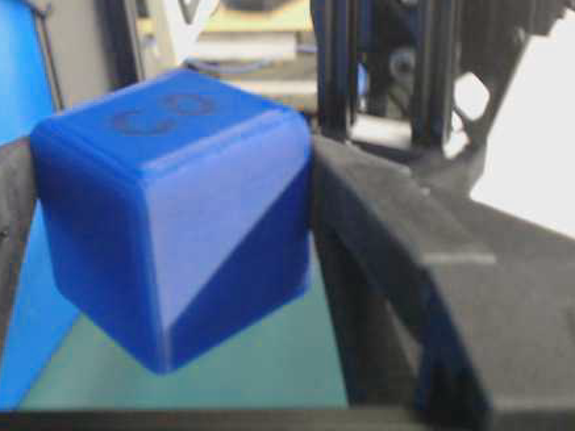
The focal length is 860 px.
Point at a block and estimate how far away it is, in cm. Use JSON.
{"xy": [171, 221], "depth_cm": 13.0}
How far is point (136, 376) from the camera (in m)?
0.659
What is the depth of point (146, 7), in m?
1.012
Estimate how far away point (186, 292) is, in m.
0.136
